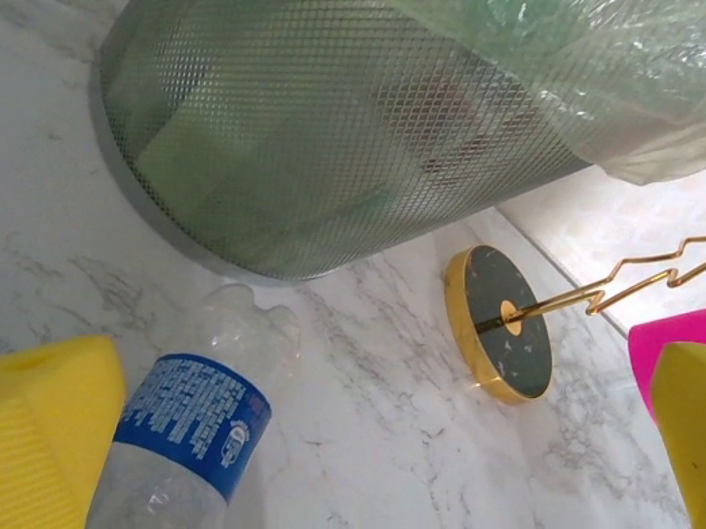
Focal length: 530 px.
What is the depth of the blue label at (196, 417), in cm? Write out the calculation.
Actual size ~ 5.2 cm
Edge pixels: (140, 387), (253, 448)
Size in pixels = sqrt((253 - 140)**2 + (448 - 387)**2) = 128 px
Depth = focal length * actual size / size in pixels = 530 * 5.2 / 128 = 21.5 cm
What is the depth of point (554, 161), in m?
0.220
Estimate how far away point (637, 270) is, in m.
0.725
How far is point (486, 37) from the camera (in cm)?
16.4
